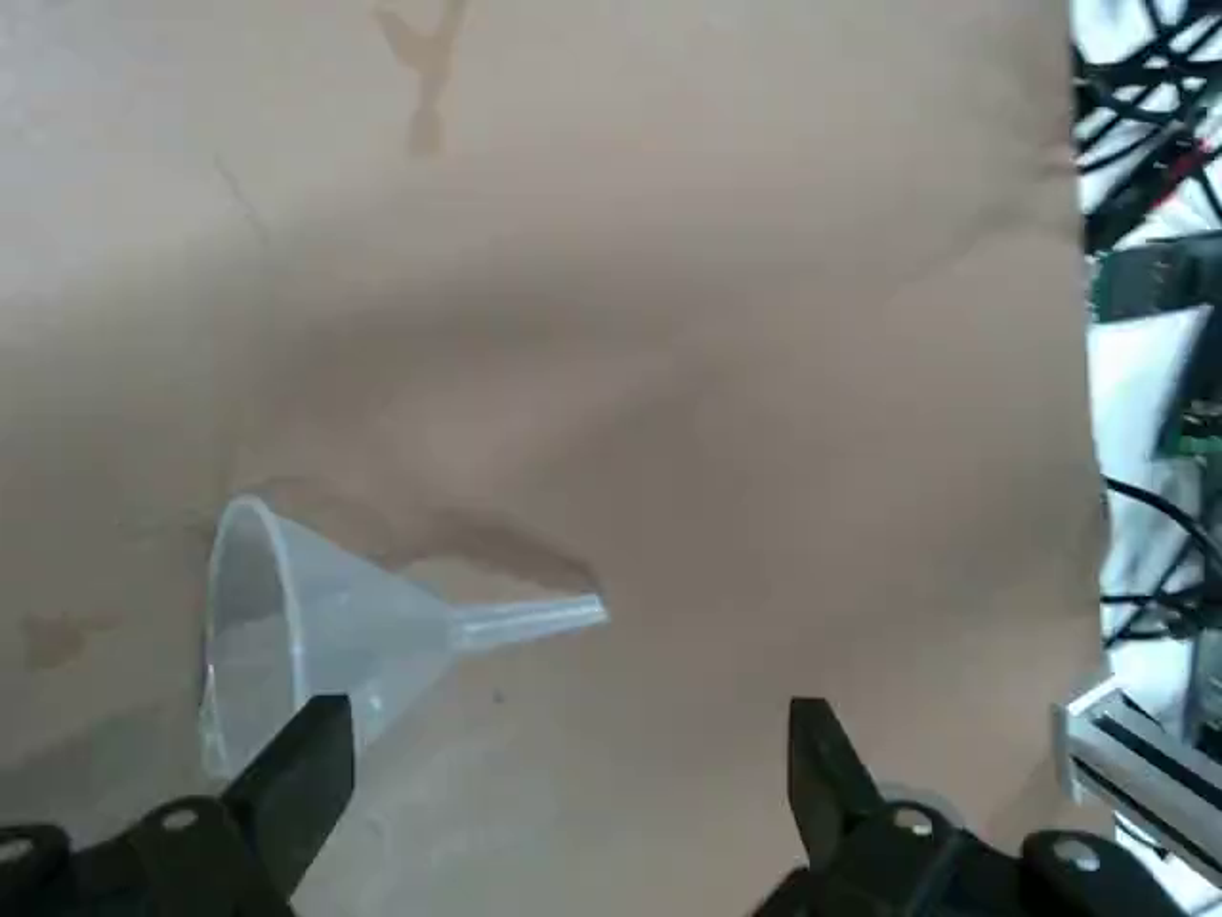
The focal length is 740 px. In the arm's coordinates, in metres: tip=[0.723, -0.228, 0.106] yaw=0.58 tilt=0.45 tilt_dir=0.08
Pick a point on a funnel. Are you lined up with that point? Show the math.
Funnel: pixel (308, 619)
Spot straight below the gripper: (470, 522)
Error right in the image ≈ -0.055 m
Error up in the image ≈ -0.025 m
Image right, in the arm's axes = (cos(yaw), sin(yaw)) = (cos(0.58), sin(0.58)) = (0.836, 0.548)
Image up, in the arm's axes = (-sin(yaw), cos(yaw)) = (-0.548, 0.836)
Move = error right × image right + error up × image up = -0.055 × (0.836, 0.548) + (-0.025) × (-0.548, 0.836) = (-0.032, -0.051) m
Target = tip + move = (0.723, -0.228) + (-0.032, -0.051) = (0.691, -0.279) m
Distance to move = √((-0.032)² + (-0.051)²) = 0.060 m
Lined up (within 0.02 m)? 0.060 ≥ 0.02, so no
